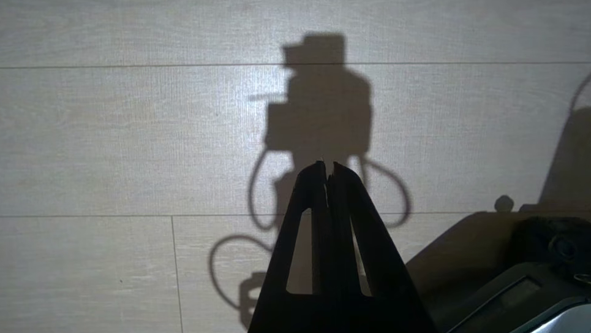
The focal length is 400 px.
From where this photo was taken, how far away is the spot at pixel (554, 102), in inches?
20.5 inches

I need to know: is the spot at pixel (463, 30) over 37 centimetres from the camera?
yes

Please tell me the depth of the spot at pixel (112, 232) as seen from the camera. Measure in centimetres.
54.7 centimetres

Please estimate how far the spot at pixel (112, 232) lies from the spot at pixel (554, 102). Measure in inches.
24.4 inches

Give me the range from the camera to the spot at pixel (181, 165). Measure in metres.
0.531 metres

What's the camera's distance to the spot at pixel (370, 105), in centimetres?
52.2 centimetres

